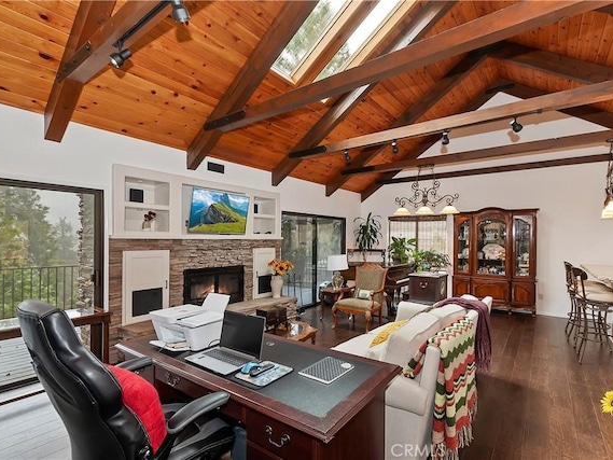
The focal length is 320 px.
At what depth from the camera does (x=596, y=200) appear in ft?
19.6

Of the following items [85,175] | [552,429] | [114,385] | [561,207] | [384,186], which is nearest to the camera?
[114,385]

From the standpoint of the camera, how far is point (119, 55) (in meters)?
2.42

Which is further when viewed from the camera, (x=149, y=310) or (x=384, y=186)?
(x=384, y=186)

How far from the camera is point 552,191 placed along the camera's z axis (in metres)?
6.37

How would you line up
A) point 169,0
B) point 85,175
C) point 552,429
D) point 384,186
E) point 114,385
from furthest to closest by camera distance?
point 384,186, point 85,175, point 552,429, point 169,0, point 114,385

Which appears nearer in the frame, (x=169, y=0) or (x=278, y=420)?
(x=278, y=420)

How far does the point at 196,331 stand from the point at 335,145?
12.1ft

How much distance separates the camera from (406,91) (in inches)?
214

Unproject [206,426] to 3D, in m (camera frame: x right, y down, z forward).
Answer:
(-0.52, 1.02, 1.70)

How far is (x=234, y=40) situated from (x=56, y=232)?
2.81 meters

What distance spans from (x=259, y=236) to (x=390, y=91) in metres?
3.28

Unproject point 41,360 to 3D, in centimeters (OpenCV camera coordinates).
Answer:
(-97, 48, 122)

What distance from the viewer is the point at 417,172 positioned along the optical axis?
7.90 m

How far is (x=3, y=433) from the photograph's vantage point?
264cm

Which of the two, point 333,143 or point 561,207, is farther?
point 561,207

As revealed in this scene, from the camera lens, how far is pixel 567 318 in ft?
20.0

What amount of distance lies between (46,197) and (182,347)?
258cm

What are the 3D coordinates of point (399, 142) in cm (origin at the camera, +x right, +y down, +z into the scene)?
(200, -188, 693)

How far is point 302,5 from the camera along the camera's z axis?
3.05 metres

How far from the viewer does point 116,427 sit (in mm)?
1211

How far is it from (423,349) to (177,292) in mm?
3475

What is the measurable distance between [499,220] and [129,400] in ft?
23.1
